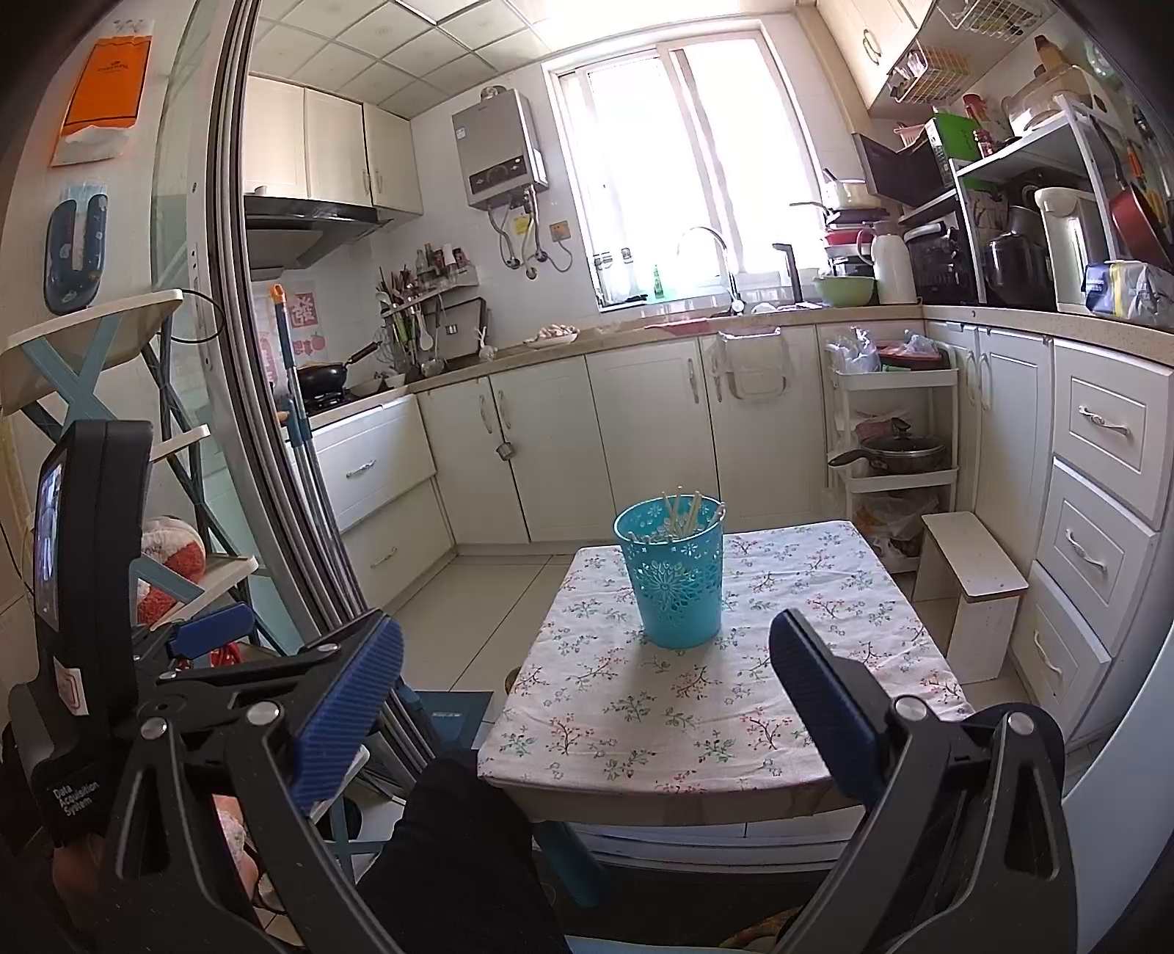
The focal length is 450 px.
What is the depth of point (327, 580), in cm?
57.8
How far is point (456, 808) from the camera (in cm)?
35.6
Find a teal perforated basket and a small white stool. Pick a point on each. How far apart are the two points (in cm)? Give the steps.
Teal perforated basket: pixel (674, 577), depth ~ 47.6 cm
Small white stool: pixel (963, 558), depth ~ 72.0 cm
Gap across the image ~ 72.5 cm
Depth gap = 72.0 - 47.6 = 24.4 cm
Total distance = sqrt(gap across the image**2 + depth gap**2) = sqrt(72.5**2 + 24.4**2) = 76.5 cm
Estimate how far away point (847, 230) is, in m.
1.13
